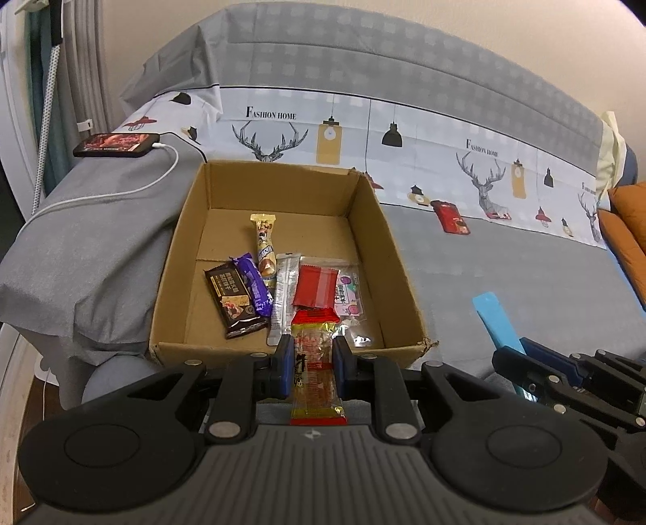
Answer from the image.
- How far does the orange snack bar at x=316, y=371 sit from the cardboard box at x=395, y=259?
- 27.3 centimeters
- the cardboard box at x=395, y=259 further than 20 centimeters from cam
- yes
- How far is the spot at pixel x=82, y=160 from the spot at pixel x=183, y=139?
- 19.3 centimeters
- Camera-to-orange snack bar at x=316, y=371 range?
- 13.7 centimeters
